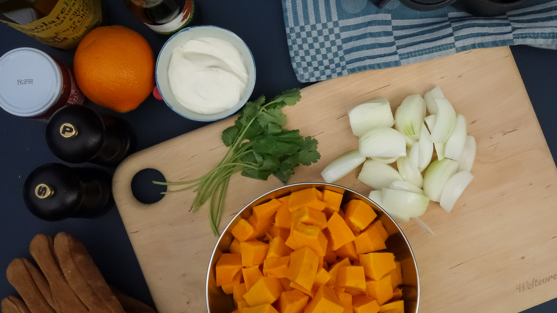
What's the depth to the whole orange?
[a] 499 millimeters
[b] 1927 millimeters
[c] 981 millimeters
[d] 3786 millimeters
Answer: [a] 499 millimeters
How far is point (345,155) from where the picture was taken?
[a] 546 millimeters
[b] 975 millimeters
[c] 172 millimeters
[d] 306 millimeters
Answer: [a] 546 millimeters
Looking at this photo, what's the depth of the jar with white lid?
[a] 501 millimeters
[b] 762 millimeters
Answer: [a] 501 millimeters
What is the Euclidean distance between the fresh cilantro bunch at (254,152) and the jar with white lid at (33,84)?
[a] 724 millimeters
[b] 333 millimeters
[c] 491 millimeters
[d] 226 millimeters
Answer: [d] 226 millimeters
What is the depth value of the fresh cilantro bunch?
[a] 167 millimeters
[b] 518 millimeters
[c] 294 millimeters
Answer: [b] 518 millimeters
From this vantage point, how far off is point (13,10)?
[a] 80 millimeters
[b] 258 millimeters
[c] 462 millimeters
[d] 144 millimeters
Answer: [c] 462 millimeters
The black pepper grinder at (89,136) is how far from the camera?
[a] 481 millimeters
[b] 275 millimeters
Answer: [a] 481 millimeters
